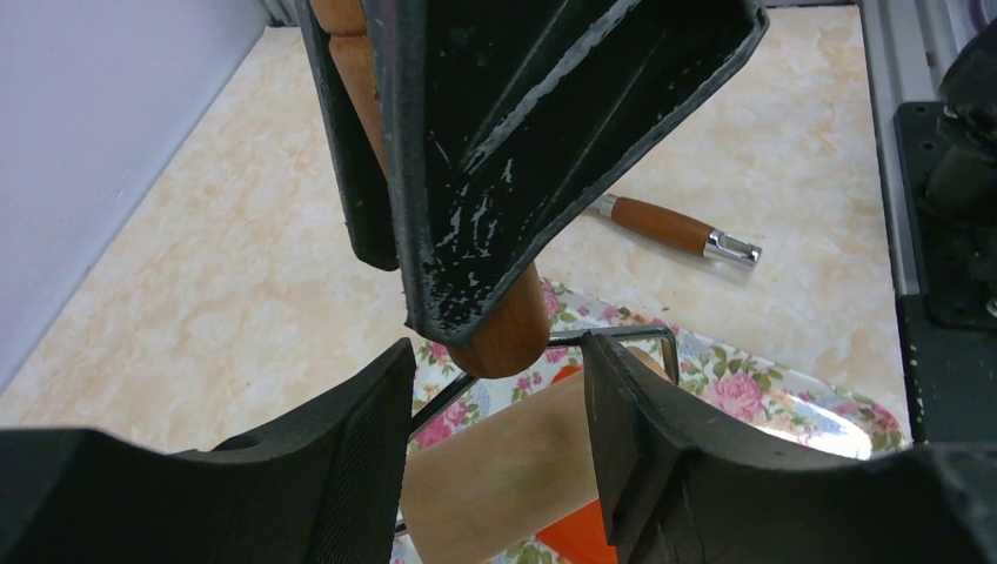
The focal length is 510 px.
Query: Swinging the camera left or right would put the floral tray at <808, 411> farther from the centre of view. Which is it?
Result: left
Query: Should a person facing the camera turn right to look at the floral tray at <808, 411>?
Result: no
